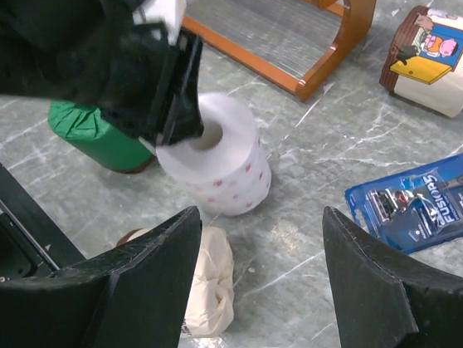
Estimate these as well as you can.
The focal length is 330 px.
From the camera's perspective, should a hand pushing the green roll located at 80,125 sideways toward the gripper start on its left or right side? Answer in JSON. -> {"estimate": "left"}
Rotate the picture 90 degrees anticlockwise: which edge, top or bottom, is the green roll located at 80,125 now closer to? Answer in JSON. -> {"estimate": "bottom"}
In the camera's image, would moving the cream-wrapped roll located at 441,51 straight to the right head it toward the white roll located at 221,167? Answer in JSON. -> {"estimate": "no"}
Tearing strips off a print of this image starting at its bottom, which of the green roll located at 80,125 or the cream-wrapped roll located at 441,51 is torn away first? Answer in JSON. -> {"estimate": "the green roll"}
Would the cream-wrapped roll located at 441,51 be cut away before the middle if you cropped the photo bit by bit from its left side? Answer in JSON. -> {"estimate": "no"}
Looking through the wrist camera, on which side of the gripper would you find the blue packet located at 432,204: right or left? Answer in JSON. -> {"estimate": "right"}
